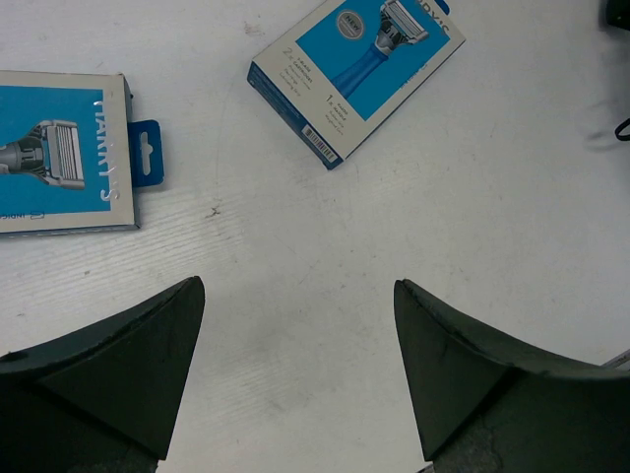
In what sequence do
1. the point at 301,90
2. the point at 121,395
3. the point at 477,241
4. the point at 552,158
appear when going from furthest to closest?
the point at 552,158 > the point at 477,241 > the point at 301,90 > the point at 121,395

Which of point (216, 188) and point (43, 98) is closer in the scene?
point (43, 98)

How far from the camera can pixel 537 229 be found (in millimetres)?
430

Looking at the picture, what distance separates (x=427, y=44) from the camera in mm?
364

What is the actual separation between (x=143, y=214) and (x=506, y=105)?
0.396 metres

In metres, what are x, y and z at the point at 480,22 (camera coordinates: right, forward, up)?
(0.189, 0.430, 0.246)

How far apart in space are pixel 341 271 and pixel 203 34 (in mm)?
242

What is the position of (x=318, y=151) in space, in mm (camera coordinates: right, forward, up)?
(5, 347, 80)

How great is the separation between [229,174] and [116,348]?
0.264 metres

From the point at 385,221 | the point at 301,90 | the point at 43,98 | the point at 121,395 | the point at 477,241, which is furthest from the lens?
the point at 477,241

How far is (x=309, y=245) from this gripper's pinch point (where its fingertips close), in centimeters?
20.0

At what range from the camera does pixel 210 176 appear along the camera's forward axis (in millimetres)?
328

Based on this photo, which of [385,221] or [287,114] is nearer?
[287,114]

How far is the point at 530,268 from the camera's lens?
1.384 ft

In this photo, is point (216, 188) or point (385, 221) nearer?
point (216, 188)

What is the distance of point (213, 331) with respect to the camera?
318mm

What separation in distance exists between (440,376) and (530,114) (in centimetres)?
44.3

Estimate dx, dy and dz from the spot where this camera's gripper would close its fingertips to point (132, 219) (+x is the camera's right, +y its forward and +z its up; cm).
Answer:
(-12.4, 12.6, 3.3)

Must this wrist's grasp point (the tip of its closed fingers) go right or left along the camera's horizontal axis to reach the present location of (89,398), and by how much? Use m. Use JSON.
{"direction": "left", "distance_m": 0.038}

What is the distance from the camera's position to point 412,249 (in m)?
0.380

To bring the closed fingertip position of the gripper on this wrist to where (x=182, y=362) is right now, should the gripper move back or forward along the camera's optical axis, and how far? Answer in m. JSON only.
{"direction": "back", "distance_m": 0.024}

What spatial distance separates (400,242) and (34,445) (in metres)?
0.342

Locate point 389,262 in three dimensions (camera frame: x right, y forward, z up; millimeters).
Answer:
(73, 371, -21)

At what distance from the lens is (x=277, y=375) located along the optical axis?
0.331m

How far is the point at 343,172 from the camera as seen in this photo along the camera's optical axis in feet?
1.196

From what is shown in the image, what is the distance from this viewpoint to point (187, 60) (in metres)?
0.330

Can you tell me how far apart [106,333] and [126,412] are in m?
0.018
